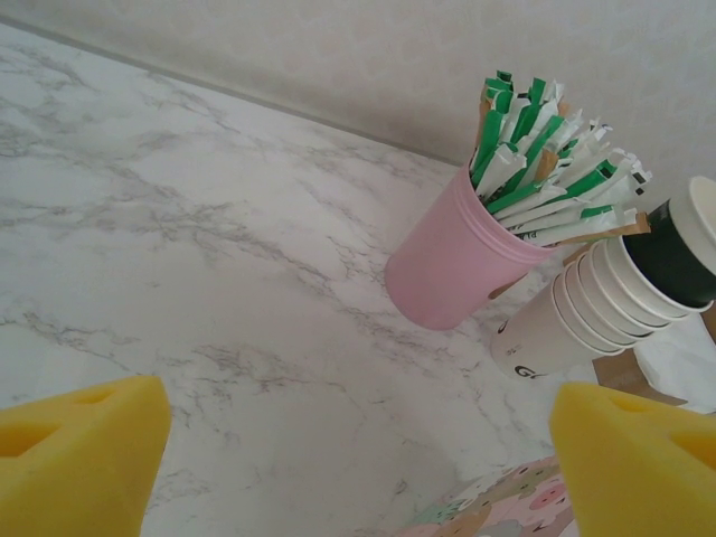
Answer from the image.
Q: To get my fingers lined up with the pink cup, which way and how far do I move sideways in centimetres?
A: It comes to 7.6 cm right.
Q: How far in front of the tool tip does the pink cup sit along the approach axis, ignoring sideways offset in centimetres?
A: Something like 27.4 cm.
